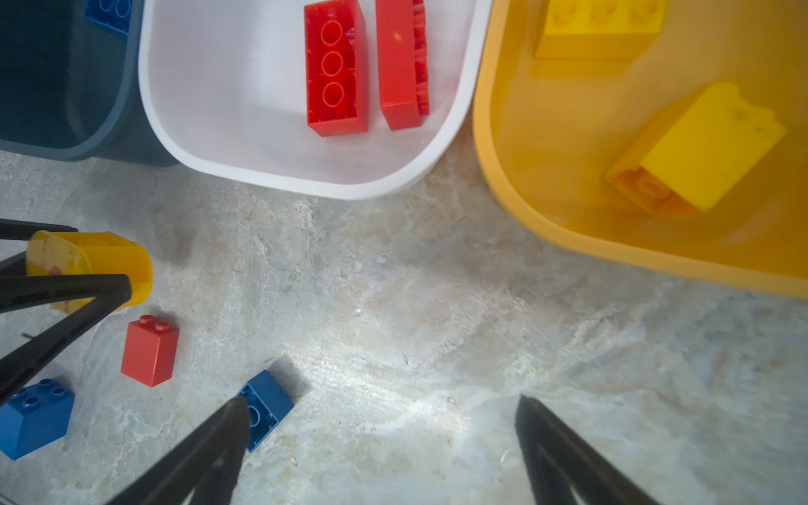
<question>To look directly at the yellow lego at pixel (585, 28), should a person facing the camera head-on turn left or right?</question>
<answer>Left</answer>
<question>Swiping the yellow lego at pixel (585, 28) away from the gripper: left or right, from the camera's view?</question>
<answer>Right</answer>
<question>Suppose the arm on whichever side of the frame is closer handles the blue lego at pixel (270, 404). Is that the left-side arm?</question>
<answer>Yes</answer>
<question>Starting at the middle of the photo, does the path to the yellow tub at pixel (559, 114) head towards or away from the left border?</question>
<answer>Away from</answer>
